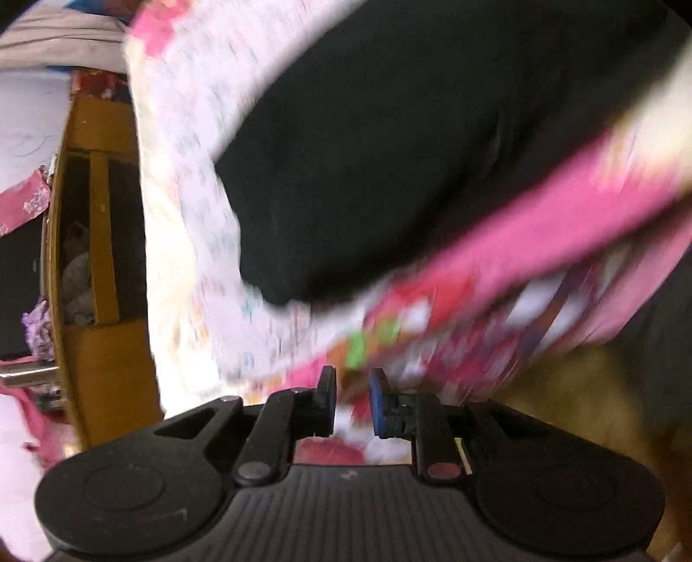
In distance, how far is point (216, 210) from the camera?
0.938 ft

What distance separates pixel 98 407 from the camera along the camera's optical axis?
0.547 metres

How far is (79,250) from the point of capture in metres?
0.648

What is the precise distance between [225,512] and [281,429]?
0.107 ft

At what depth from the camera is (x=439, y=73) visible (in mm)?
154

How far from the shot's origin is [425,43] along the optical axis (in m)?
0.155

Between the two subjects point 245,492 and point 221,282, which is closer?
point 245,492

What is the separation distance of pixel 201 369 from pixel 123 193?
0.936 m

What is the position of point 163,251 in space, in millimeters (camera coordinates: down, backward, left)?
(-55, -332, 220)

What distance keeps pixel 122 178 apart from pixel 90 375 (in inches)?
25.69

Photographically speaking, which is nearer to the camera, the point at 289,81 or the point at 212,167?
the point at 289,81

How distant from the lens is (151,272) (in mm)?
333

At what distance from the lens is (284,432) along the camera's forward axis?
0.244 ft

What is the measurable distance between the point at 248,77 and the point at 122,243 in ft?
2.395

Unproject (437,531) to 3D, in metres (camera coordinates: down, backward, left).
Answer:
(0.038, -0.039, -0.014)

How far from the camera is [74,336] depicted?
0.554 metres
